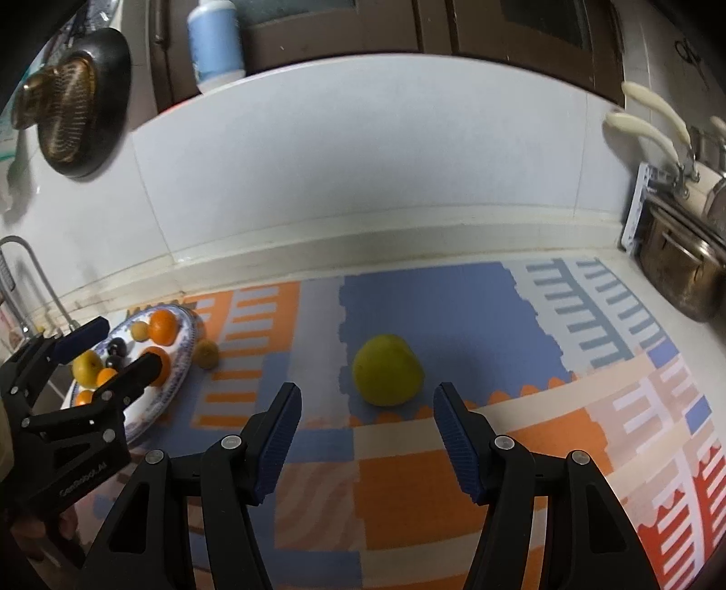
what depth is point (x=267, y=274) at
33.8 centimeters
Point to a yellow-green fruit. (Use "N/A" if it's out of view.)
(x=388, y=370)
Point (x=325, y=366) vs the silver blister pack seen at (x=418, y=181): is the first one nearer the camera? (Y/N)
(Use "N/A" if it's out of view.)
N/A
Point to the white tiled wall, then give the depth in cm. (Use "N/A" if it's out of view.)
(x=363, y=181), 28.8 centimeters
Distance from point (x=414, y=141) to point (x=418, y=268)?
14.6 centimeters
